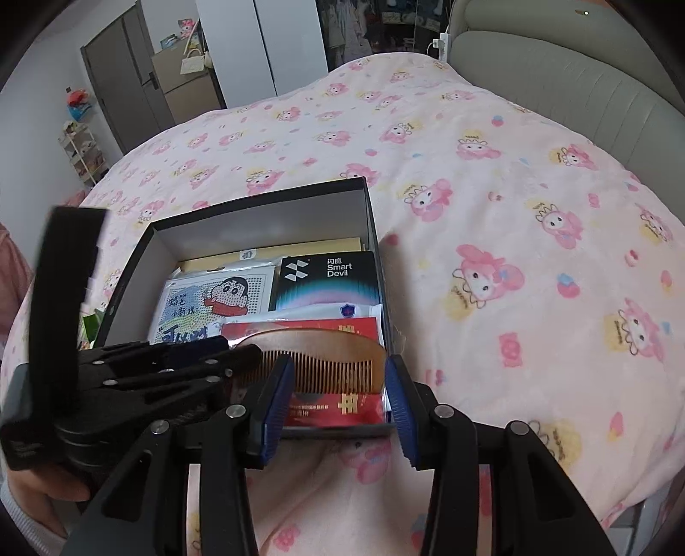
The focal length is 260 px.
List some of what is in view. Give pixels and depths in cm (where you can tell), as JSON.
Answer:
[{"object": "grey padded headboard", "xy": [578, 86]}, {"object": "pink cartoon quilt", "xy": [514, 257], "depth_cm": 24.1}, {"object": "cartoon bead kit", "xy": [218, 300], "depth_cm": 27.5}, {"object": "red packet", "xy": [334, 412], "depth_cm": 17.7}, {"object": "black Smart Devil box", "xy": [330, 276], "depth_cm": 27.3}, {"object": "wooden comb", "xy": [326, 359], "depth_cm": 19.3}]

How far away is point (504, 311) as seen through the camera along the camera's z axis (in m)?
0.213

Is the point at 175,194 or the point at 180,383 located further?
the point at 175,194

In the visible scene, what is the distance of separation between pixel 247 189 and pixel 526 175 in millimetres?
491

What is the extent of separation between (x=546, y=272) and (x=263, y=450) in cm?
28.9

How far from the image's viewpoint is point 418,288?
0.274 m

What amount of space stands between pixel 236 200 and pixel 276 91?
177.7 centimetres

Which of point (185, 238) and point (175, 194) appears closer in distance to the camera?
point (185, 238)

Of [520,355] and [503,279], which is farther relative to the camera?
[503,279]

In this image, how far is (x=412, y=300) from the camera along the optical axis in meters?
0.268

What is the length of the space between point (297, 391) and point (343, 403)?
0.036 meters

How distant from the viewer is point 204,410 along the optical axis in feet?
0.308

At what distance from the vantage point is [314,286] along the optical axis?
268mm

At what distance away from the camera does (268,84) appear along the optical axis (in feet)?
4.526

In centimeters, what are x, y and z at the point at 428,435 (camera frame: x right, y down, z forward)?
(2.8, 4.5, 7.1)

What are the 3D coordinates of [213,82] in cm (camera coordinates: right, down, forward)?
(-91.7, -153.8, 131.3)

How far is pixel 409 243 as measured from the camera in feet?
1.025

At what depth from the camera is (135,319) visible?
0.833 feet
